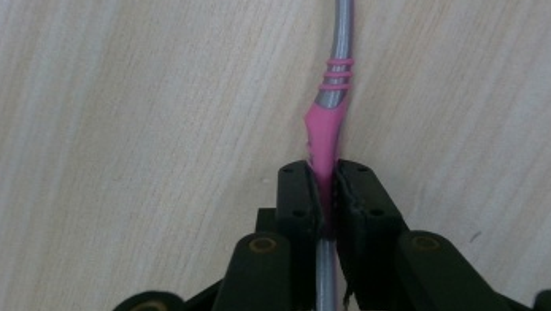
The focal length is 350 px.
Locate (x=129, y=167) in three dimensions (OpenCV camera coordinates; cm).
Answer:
(-4.8, 0.4, 11.6)

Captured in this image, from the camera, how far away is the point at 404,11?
102 millimetres

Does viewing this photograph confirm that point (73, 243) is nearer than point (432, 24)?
No

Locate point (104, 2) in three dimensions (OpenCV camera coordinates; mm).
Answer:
(-53, -47, 110)

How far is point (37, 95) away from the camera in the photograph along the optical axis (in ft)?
0.382

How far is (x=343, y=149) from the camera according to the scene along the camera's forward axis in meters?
0.103

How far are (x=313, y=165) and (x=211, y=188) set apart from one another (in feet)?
0.128

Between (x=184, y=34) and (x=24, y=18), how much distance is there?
2.02 inches

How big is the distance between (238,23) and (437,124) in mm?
69

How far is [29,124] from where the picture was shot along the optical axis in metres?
0.118

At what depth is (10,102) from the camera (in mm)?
118

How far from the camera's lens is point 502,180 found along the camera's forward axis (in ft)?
0.343

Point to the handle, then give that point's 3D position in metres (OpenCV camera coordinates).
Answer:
(323, 138), at (0.012, -0.004, 0.089)

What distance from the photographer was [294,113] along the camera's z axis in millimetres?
109

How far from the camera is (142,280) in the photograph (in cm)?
12.1

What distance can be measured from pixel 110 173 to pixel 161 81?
0.035 m
